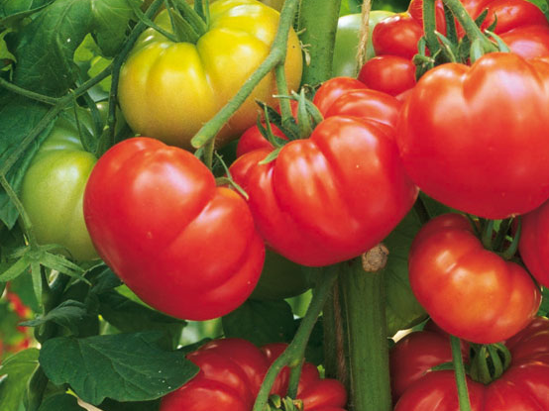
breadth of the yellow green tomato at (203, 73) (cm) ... 8.4
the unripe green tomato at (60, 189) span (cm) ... 6.6
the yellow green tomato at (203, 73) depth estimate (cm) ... 67.2
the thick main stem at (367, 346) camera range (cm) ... 71.9
